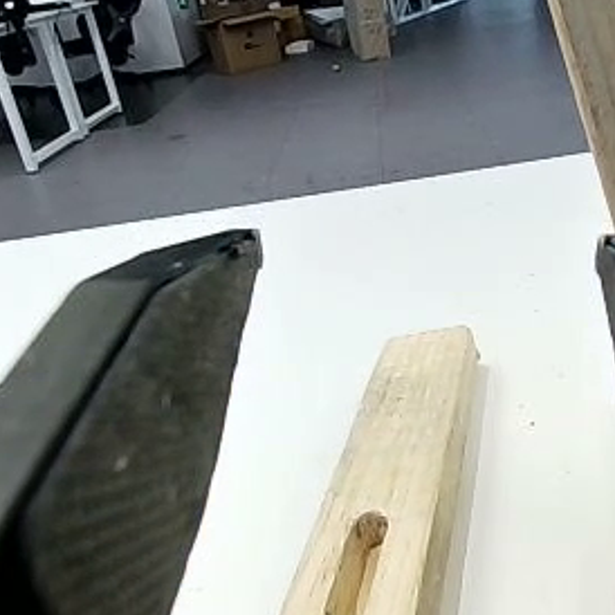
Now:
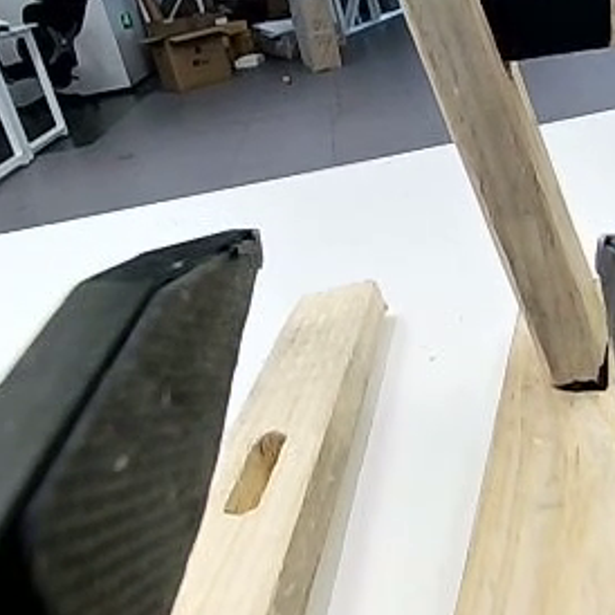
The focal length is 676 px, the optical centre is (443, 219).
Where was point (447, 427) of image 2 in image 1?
[558, 515]
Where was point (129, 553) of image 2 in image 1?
on the gripper
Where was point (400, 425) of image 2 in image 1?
[503, 506]
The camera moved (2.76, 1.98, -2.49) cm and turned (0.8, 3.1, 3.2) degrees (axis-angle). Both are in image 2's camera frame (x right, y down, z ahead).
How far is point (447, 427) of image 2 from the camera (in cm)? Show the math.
Match in image 1: (558, 515)
Lens distortion: small
Without the rotation = (558, 515) rotated by (-0.8, -3.1, -3.2) degrees = (538, 518)
Disparity in x = 538 - 447 = 91 px
Pixels from centre = 538 - 443 = 95 px
Depth = (focal length * move right - pixels from centre * move ahead) / disparity = (676 * 2.76 - 95 * (-2.49)) / 91 = (1865.76 - (-236.55)) / 91 = 2102.31 / 91 = 23.1 cm
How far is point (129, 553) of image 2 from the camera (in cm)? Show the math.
Match in image 1: it moves with the camera, so can't triangulate
Depth by eye: about 6.0 cm
